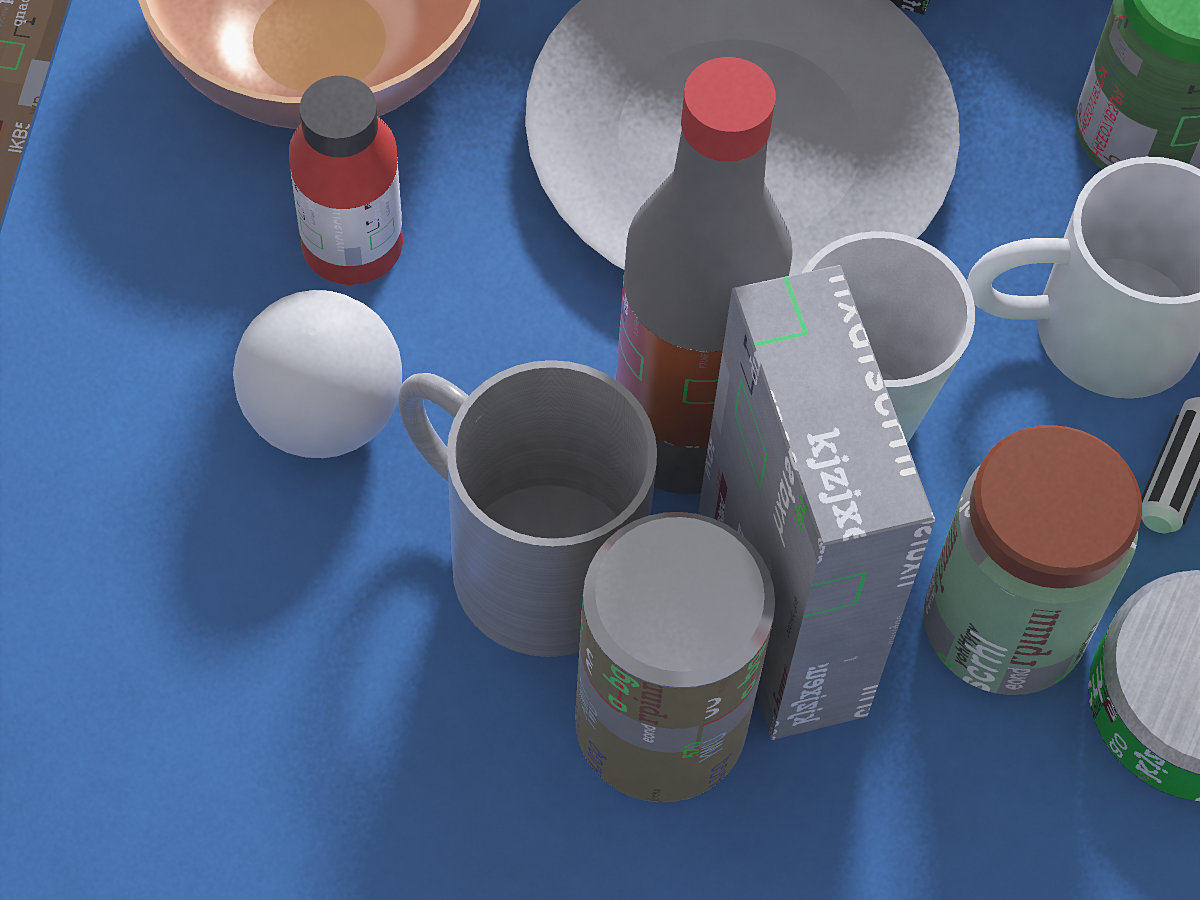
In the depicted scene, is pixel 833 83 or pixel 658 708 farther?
pixel 833 83

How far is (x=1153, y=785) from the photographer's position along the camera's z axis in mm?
939

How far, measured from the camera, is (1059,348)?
102.0cm

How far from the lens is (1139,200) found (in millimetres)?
1013

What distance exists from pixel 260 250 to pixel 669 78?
0.645 ft

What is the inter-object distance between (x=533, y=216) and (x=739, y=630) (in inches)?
11.17

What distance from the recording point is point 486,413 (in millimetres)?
918

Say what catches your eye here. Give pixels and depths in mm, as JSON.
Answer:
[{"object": "mug", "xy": [1098, 312], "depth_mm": 980}, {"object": "bottle", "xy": [346, 183], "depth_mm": 976}]

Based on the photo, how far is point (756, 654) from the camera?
83.8 cm

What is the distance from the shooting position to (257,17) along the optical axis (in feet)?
3.598

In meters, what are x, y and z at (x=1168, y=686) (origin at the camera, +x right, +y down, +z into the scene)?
(0.214, 0.089, 0.927)

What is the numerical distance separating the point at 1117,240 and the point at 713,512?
0.222 m

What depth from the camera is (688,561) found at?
0.848 meters

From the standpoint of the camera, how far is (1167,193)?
1005 mm

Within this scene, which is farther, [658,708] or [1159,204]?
[1159,204]

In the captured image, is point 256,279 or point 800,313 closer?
point 800,313

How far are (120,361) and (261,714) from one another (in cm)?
16.9

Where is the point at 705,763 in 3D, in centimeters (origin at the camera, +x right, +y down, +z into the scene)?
(3.9, 11.5, 90.3)
